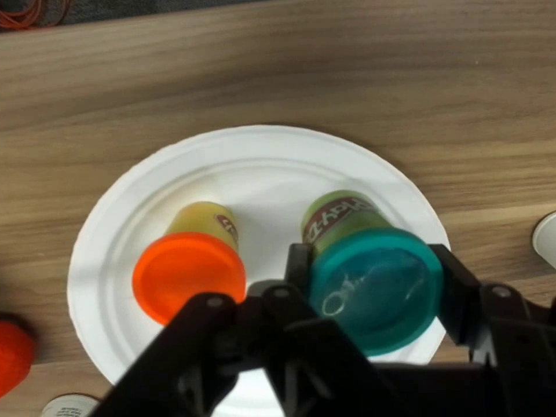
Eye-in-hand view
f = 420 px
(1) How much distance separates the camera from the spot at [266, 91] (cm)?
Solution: 20.8 cm
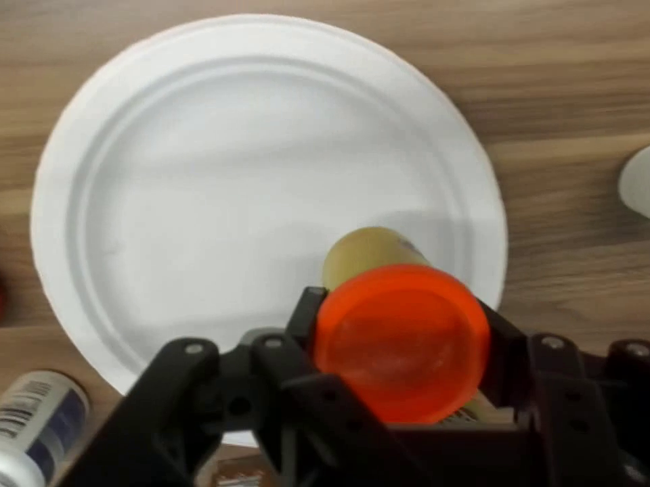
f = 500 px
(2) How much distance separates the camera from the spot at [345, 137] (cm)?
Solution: 22.4 cm
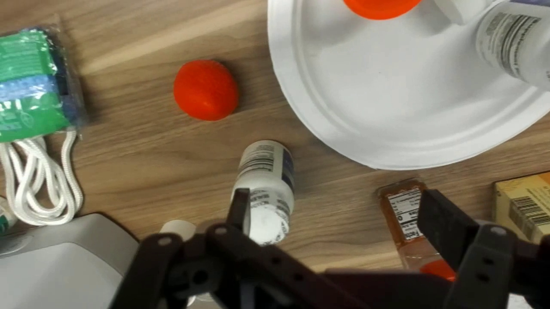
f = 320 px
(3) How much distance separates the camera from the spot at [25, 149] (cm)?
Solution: 27.6 cm
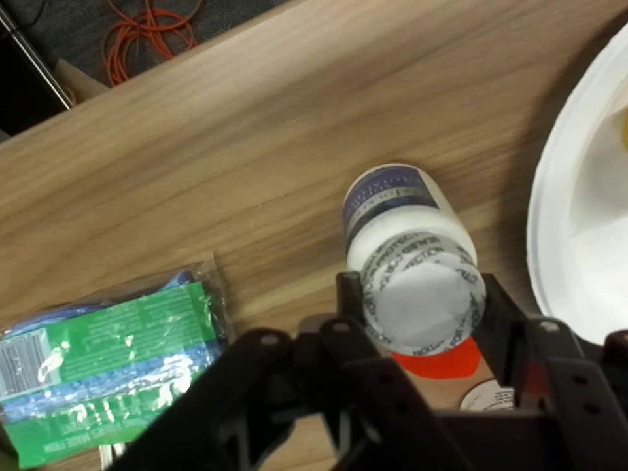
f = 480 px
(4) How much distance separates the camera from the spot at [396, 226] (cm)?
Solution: 16.0 cm
